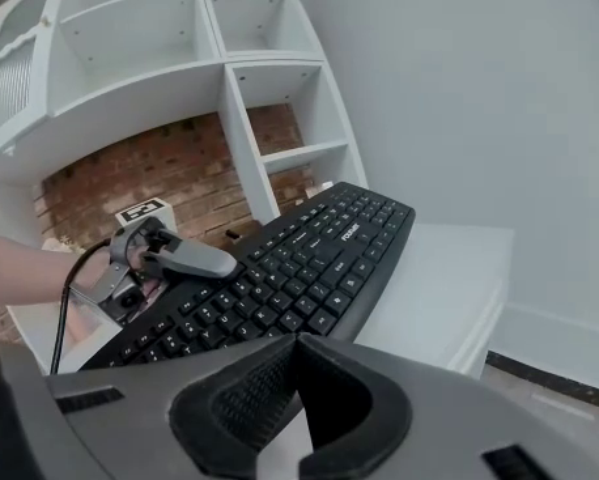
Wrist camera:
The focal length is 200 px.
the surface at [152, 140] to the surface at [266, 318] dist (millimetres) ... 744
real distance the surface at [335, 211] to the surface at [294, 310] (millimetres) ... 156
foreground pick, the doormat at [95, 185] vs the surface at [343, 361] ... Not found.
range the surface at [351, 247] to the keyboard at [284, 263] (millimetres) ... 77
